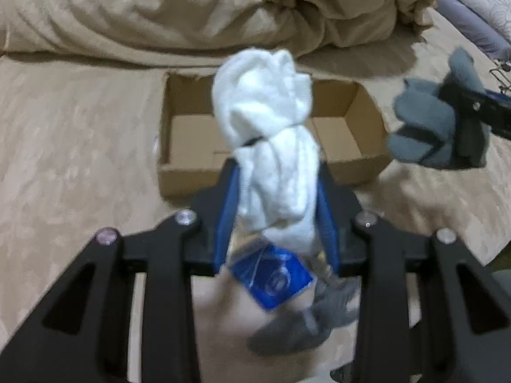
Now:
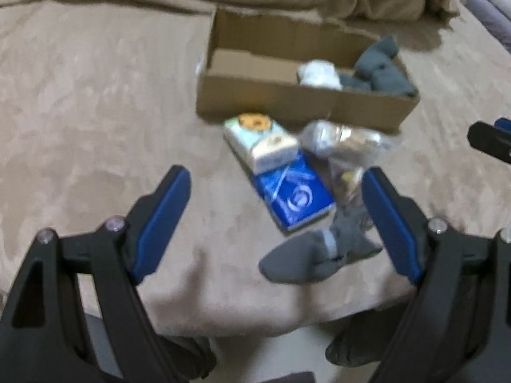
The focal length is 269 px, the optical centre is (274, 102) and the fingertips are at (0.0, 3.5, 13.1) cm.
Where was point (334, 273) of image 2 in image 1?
[322, 342]
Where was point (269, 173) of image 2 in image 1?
[243, 262]
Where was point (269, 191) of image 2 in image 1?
[246, 279]
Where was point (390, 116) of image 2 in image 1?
[366, 174]
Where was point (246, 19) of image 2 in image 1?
[201, 81]
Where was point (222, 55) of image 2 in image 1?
[181, 123]
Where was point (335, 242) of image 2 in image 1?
[316, 323]
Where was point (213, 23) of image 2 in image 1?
[166, 91]
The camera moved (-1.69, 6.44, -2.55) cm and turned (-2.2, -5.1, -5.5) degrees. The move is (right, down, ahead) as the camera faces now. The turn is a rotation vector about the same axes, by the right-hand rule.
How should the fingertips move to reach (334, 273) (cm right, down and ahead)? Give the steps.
Match in image 1: (322, 342)
Lens distortion: too large to triangulate
Depth: about 18.9 cm
Right of the camera: about 5.1 cm
Down from the camera: about 14.4 cm
From the fingertips = (right, down, depth) - fingertips = (5.1, 14.4, 18.9) - (0.0, 3.5, 13.1) = (5.1, 10.9, 5.8) cm
Would the fingertips close on that exact spot? no
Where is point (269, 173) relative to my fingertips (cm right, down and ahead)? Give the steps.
Match in image 1: (243, 262)
Lens distortion: too large to triangulate
Depth: about 23.9 cm
Right of the camera: about -0.4 cm
Down from the camera: about 6.5 cm
From the fingertips = (right, down, depth) - fingertips = (-0.4, 6.5, 23.9) - (0.0, 3.5, 13.1) = (-0.4, 3.0, 10.8) cm
Would the fingertips close on that exact spot? no
